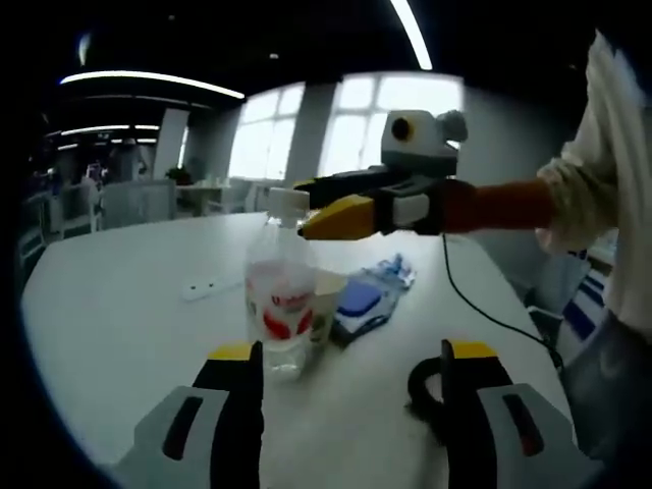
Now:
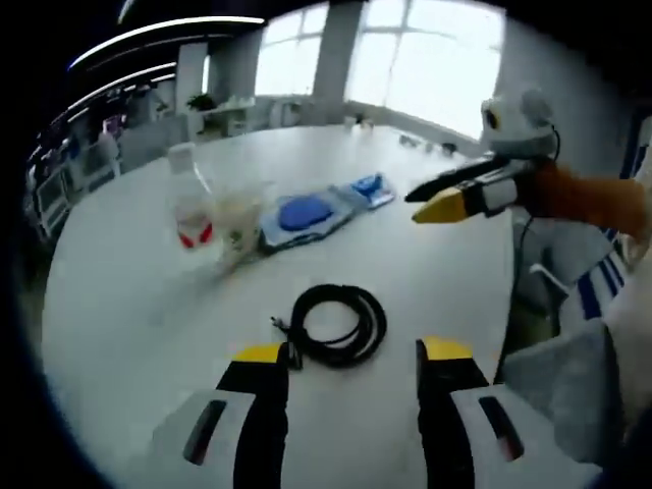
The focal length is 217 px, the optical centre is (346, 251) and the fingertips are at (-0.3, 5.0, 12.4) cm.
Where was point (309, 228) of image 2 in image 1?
[369, 312]
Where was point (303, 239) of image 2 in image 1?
[373, 323]
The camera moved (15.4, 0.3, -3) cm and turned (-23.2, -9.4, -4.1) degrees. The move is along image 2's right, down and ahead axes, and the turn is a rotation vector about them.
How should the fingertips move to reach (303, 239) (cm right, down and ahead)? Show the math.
Same point in image 1: (373, 323)
Lens distortion: small
Corrected for the turn = (373, 323) rotated by (23.2, 9.4, 4.1) degrees = (406, 236)
Parallax in x = 406 - 303 = 103 px
Pixels from centre = 406 - 346 = 60 px
Depth = (focal length * move right - pixels from centre * move ahead) / parallax = (217 * 15.4 - 60 * (-3)) / 103 = (3341.8 - (-180)) / 103 = 3521.8 / 103 = 34.2 cm
Right of the camera = (x - centre x) * depth / focal length = (303 - 346) * 34.2 / 217 = -6.8 cm
Down from the camera = (y - centre y) * depth / focal length = (239 - 251) * 34.2 / 217 = -1.9 cm
Offset = (right, down, depth) - fingertips = (-6.8, -1.9, 34.2) - (-0.3, 5.0, 12.4) = (-6.5, -6.9, 21.8) cm
Between the fingers? no
